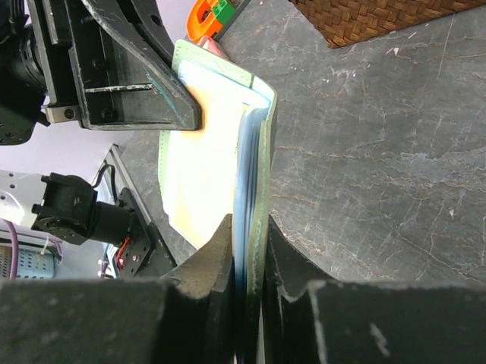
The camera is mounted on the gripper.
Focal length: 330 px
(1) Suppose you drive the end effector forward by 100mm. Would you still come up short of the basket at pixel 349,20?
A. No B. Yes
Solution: B. Yes
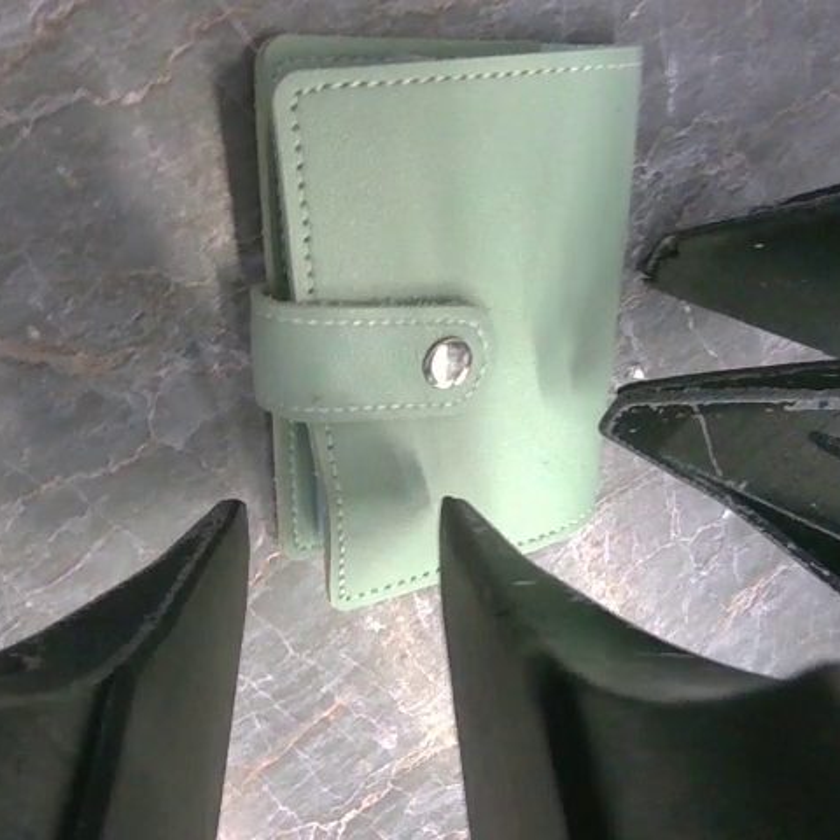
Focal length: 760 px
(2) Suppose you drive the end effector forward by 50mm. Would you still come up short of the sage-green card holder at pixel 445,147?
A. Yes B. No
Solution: B. No
